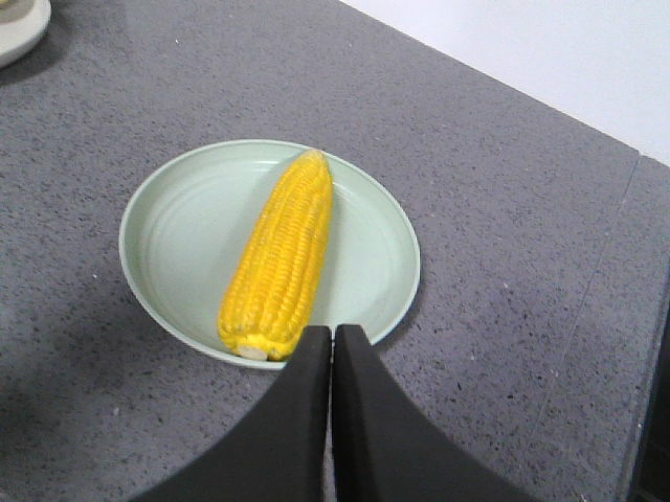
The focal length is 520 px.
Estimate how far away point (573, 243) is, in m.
0.45
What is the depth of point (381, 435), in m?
0.08
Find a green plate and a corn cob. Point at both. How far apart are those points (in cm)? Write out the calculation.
Green plate: at (190, 219), depth ≈ 36.6 cm
Corn cob: at (268, 298), depth ≈ 28.8 cm
Gap in the image plane ≈ 8.0 cm
Depth gap = 36.6 − 28.8 = 7.8 cm
Total distance = √(gap in the image plane² + depth gap²) = √(8.0² + 7.8²) = 11.2 cm
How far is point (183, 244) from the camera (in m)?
0.35
